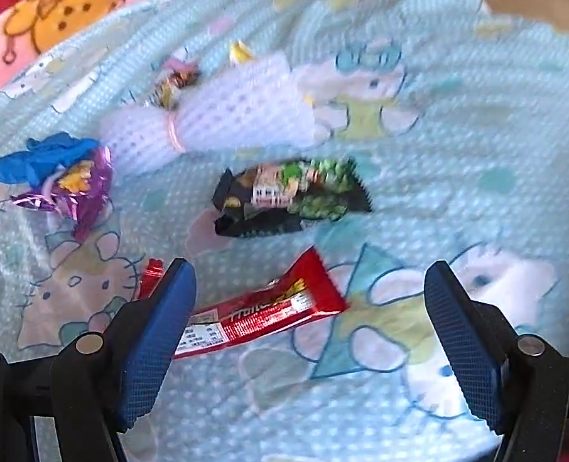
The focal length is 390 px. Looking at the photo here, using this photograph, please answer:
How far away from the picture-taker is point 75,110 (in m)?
0.315

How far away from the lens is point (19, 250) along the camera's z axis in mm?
244

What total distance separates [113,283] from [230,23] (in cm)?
27.3

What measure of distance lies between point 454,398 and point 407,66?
0.702 feet

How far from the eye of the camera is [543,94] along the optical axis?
197 millimetres

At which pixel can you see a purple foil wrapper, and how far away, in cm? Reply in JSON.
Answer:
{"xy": [81, 191], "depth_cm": 21.6}

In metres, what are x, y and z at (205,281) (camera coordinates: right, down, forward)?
(-0.039, 0.025, 0.186)

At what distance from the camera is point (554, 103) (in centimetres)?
19.2

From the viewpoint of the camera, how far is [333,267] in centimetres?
17.5

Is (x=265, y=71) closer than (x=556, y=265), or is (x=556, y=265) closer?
(x=556, y=265)

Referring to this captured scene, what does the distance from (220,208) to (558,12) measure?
1.188ft

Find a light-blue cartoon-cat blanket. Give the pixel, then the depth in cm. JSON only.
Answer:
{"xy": [471, 147], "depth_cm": 19.6}

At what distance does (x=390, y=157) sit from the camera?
0.208 meters

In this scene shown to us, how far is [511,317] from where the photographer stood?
0.496 ft

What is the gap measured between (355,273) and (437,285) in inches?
2.60

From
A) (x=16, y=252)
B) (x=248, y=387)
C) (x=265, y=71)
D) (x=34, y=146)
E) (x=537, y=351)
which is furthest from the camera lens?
(x=16, y=252)

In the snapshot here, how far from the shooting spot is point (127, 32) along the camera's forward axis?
1.330 feet

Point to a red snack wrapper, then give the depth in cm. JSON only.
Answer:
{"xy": [264, 313], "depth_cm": 15.2}

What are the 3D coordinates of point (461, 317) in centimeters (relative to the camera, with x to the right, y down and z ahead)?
(4.3, 2.3, 8.8)

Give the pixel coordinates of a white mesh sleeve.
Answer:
[220, 122]
